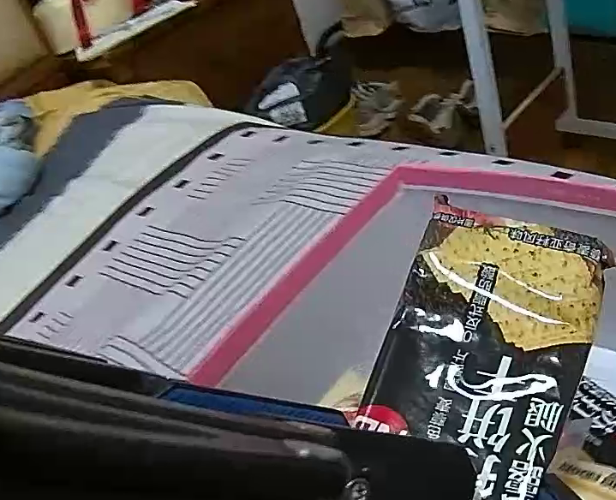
depth from camera for pixel x=495, y=26
I'd estimate 55.7 inches.
What margin of depth does pixel x=88, y=342 have over pixel x=257, y=391?
Close to 8.5 inches.
Report the depth value at pixel x=424, y=212.
Somewhere near 14.0 inches.
I need to know which is nearer the camera, pixel x=331, y=270 or pixel x=313, y=98.
I'd say pixel x=331, y=270.
Give me the depth of pixel x=112, y=178.
Maybe 30.6 inches.
